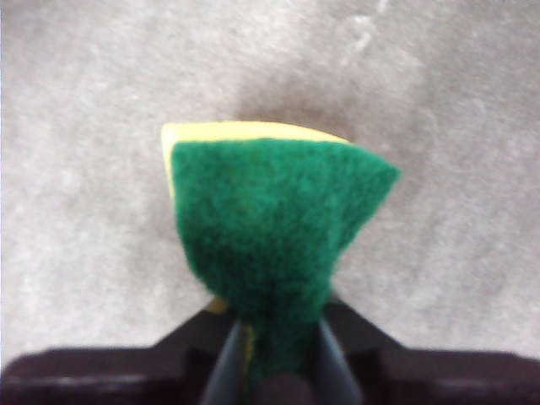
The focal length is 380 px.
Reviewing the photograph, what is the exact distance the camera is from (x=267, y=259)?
96mm

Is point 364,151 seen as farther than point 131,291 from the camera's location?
No

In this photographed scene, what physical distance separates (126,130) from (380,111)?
0.280 ft

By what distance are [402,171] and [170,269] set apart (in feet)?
0.284

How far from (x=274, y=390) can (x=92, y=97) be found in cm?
10.9

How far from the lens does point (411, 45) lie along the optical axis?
124 mm

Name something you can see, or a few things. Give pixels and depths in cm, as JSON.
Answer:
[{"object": "sponge", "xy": [274, 219], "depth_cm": 9.5}]

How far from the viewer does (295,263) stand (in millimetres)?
96

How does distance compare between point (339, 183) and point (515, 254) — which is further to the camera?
point (515, 254)

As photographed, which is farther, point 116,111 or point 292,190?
point 116,111

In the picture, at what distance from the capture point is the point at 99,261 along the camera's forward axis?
13.4cm

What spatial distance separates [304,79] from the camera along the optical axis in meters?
0.126

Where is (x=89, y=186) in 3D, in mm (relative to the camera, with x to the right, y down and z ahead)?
(-64, -5, 132)

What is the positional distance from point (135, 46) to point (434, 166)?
0.351 ft

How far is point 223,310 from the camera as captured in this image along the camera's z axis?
0.316ft

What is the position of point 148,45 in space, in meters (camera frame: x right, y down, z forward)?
(-0.042, -0.051, 0.126)

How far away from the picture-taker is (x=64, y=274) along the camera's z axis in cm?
13.5

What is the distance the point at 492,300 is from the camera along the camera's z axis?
13.4 centimetres
